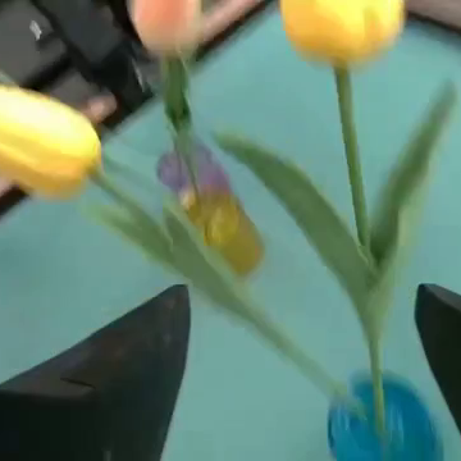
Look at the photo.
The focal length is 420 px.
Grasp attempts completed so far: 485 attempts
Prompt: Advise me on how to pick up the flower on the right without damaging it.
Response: Grip it gently by the stem, away from the petals and leaves, and lift it slowly so that the container doesn't tip.

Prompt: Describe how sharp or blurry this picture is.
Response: The picture is soft and blurry overall, so fine details are hard to make out.

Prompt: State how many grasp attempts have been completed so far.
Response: So far, 485 grasp attempts have been completed.

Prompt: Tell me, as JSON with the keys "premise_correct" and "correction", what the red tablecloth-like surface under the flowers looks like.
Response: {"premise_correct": false, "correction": "The surface under the flowers is teal or blue-green, not red."}

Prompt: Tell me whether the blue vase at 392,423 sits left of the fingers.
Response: nope

